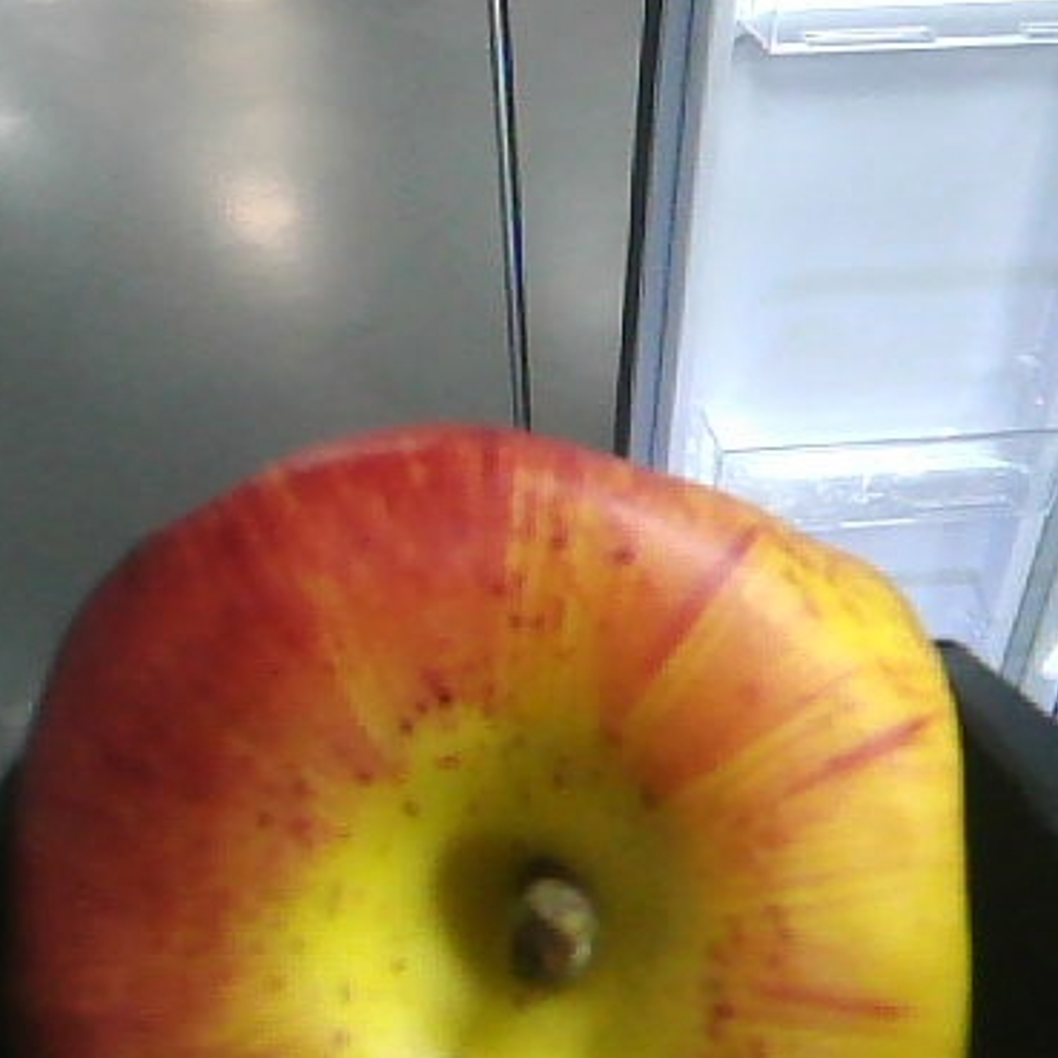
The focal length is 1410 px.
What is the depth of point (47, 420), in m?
2.324
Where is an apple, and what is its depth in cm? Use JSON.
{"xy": [488, 784], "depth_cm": 8.8}
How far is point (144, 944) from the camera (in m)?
0.085
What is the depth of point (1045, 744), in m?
0.097
